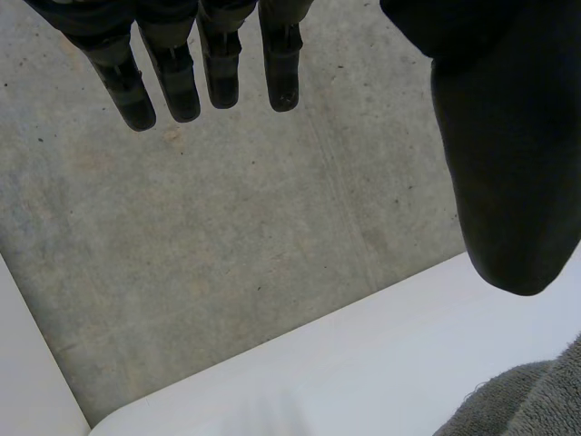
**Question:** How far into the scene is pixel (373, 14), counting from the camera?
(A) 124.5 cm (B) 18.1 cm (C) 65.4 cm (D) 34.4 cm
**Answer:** C

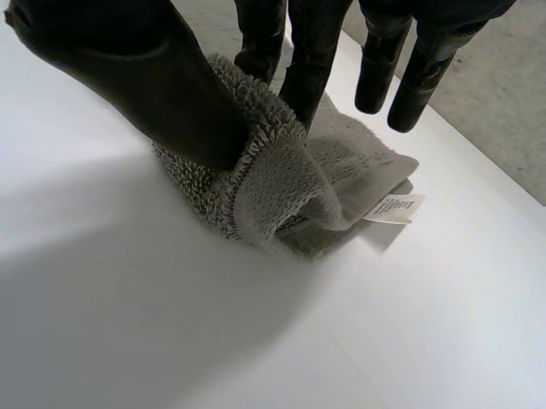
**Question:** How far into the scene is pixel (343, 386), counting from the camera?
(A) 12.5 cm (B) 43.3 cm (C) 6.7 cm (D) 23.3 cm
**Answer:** D

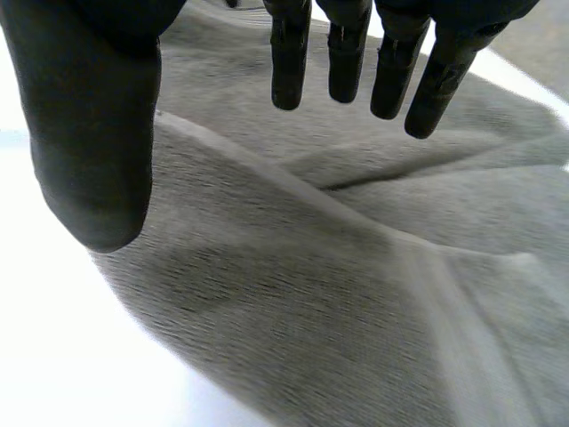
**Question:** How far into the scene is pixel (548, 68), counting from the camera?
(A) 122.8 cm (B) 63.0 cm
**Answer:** B

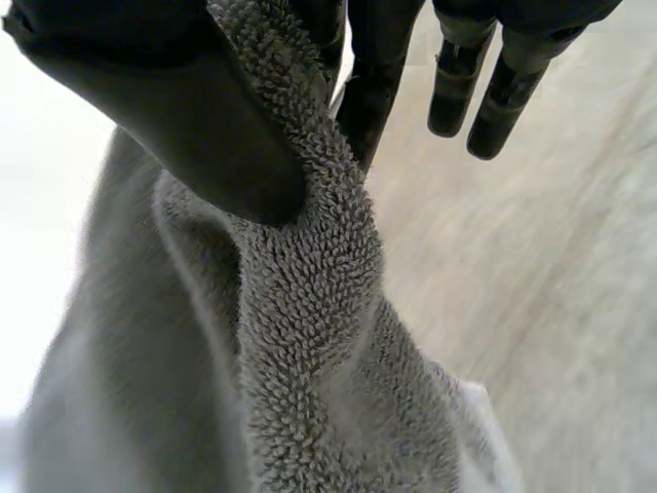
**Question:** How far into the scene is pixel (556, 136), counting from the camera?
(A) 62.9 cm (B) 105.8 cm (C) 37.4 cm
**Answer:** A

